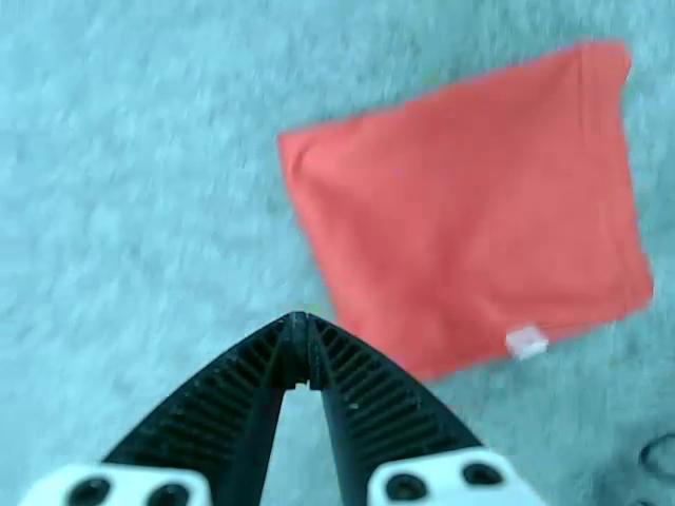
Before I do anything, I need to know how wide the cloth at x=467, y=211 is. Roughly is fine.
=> ~18 centimeters
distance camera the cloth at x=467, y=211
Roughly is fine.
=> ~26 centimeters
